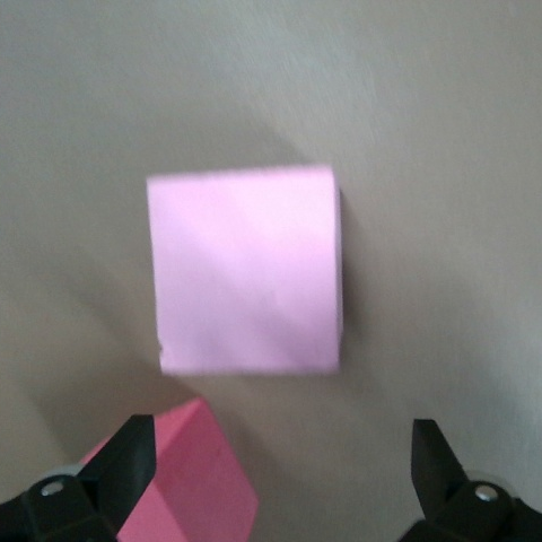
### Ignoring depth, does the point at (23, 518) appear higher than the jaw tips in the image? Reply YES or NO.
NO

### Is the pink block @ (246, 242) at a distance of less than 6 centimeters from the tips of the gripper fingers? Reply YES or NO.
NO

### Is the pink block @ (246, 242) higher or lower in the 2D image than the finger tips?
higher

